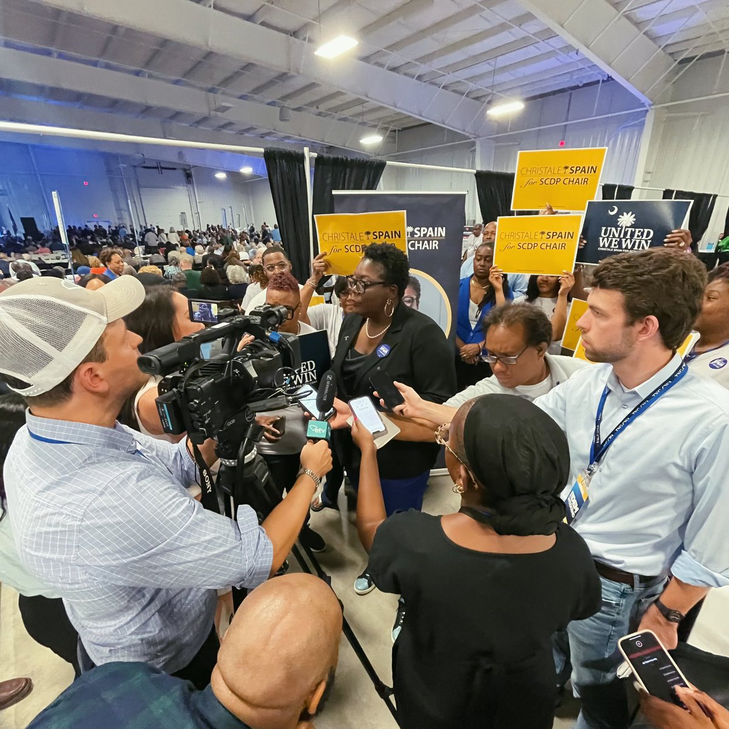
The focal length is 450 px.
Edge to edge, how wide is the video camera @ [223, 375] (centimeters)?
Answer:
~21.2 centimeters
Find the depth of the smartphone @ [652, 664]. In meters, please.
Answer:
~0.879 meters
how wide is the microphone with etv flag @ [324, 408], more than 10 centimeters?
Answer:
nope
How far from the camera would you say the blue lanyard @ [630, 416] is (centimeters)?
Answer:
~96.4 centimeters
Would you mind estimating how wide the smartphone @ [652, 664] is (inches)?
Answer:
~3.1 inches
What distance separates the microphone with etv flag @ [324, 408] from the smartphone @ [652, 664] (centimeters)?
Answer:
~88.7 centimeters
